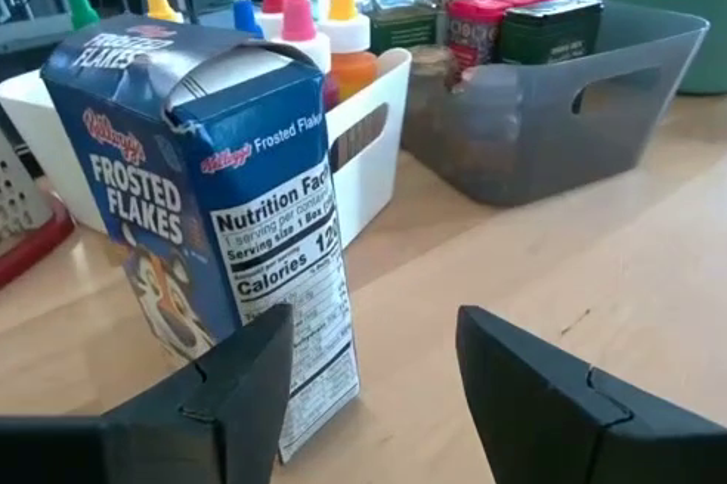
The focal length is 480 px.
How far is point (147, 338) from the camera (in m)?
0.21
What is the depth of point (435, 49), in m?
0.32
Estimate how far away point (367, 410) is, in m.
0.18
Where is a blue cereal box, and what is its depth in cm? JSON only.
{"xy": [188, 102], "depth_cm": 9.2}
